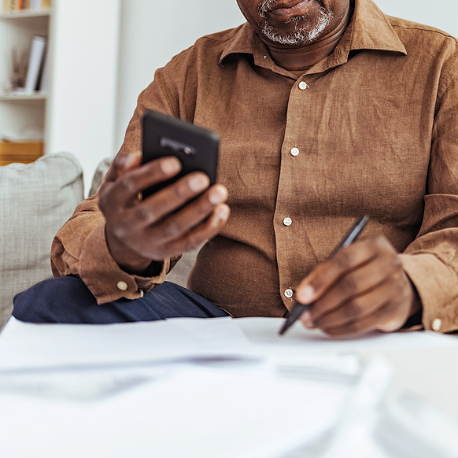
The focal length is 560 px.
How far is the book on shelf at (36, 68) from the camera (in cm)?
237.9
